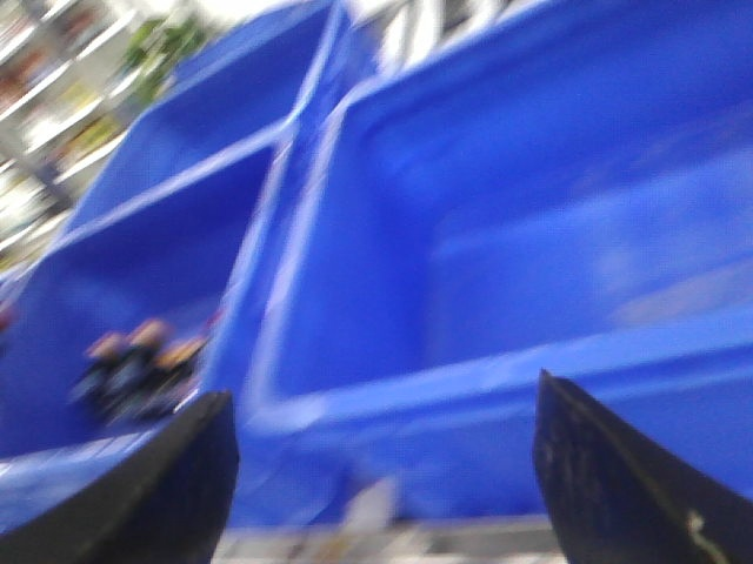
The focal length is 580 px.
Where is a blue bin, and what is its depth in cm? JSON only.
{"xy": [526, 205], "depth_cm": 53.2}
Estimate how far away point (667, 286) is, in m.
0.410
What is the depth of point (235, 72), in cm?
87.4
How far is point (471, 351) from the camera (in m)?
0.459
